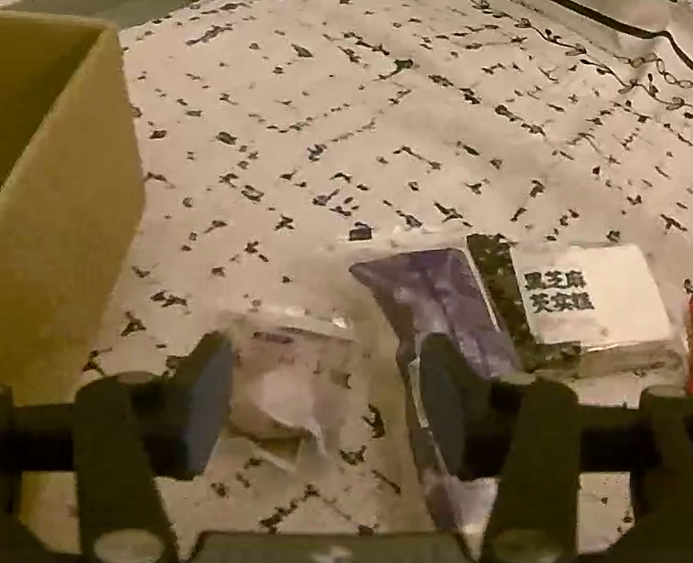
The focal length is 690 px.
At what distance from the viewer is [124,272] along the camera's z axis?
252mm

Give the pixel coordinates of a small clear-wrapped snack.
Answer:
(278, 382)

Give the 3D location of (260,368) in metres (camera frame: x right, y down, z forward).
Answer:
(-0.026, 0.027, 0.207)

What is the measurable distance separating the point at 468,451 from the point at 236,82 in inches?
11.18

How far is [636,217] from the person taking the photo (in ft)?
0.96

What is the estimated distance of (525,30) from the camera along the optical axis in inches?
16.72

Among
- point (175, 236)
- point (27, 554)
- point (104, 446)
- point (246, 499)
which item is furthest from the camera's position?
point (175, 236)

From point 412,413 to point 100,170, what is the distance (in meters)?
0.12

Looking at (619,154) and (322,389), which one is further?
(619,154)

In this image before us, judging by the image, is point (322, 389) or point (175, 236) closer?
point (322, 389)

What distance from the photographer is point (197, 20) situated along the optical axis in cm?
36.0

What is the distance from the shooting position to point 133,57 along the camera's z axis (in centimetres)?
33.5

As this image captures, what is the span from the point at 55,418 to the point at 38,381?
0.265 feet

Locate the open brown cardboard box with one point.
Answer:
(44, 163)

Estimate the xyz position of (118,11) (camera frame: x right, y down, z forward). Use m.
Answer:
(-0.495, -0.573, 1.330)

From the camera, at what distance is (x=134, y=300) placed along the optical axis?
9.55 inches

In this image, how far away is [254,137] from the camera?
31.2cm

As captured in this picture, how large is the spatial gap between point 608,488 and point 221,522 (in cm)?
12.6

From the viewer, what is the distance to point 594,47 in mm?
421
